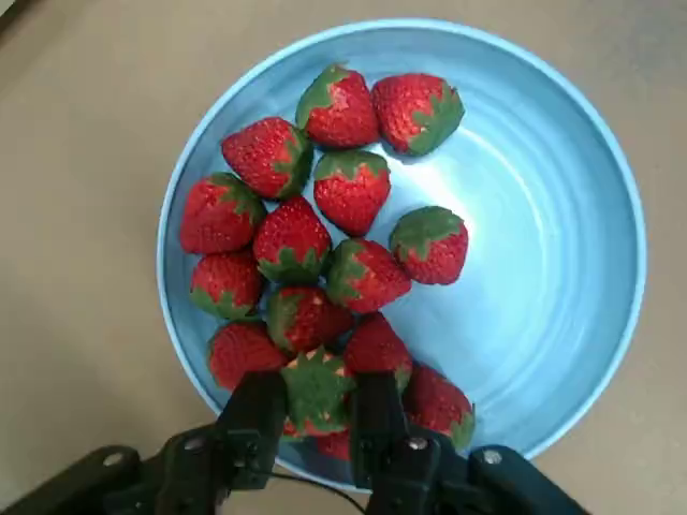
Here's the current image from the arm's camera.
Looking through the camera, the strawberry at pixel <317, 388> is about 5 inches away.
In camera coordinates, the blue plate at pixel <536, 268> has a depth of 7 inches.
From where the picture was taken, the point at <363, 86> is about 6 inches away.
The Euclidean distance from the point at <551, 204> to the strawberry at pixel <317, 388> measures 5 inches.
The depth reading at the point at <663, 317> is 8 inches.
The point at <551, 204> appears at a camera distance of 7 inches.
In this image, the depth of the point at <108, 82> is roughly 7 inches.
